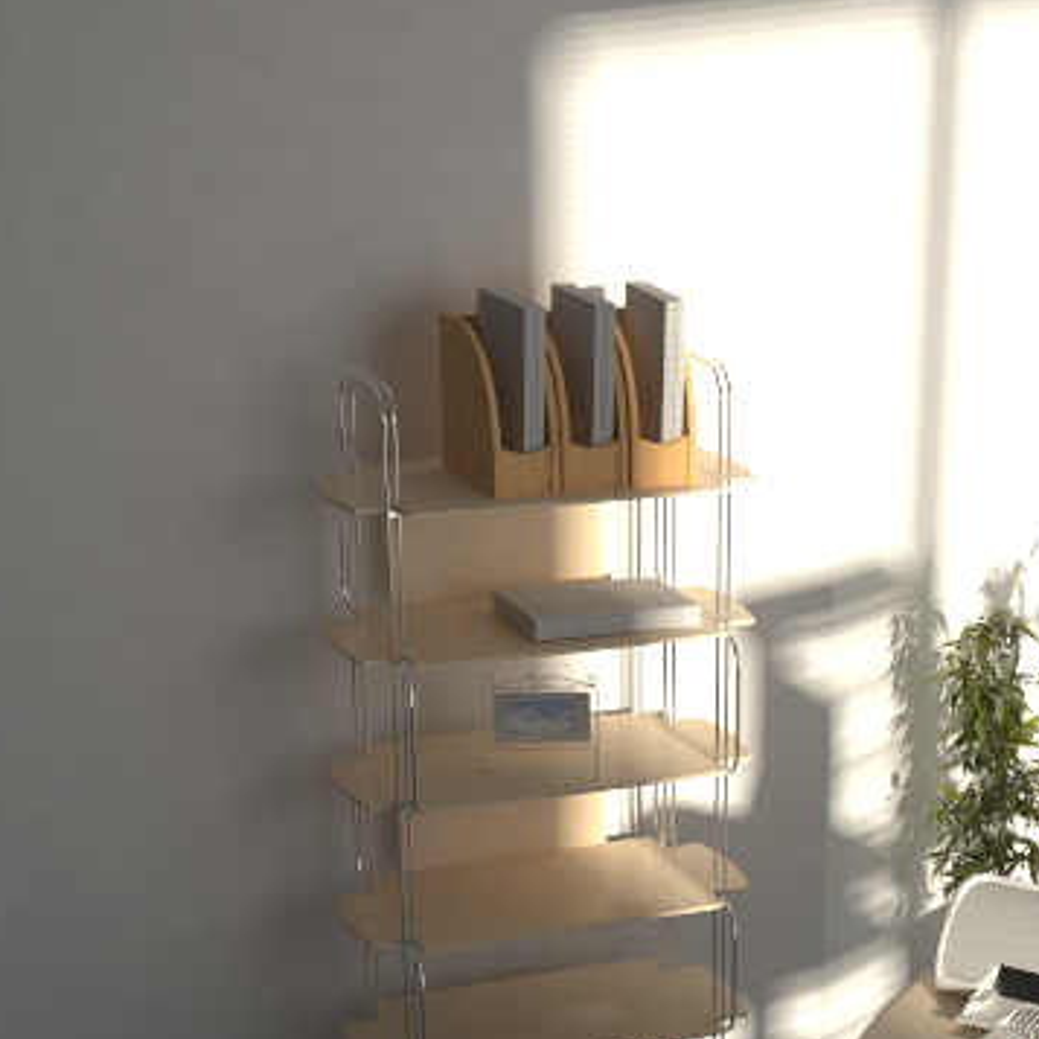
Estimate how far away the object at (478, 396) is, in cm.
422.1
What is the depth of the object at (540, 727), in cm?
443.4
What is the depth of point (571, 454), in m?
4.219
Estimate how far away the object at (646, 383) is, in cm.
432.2
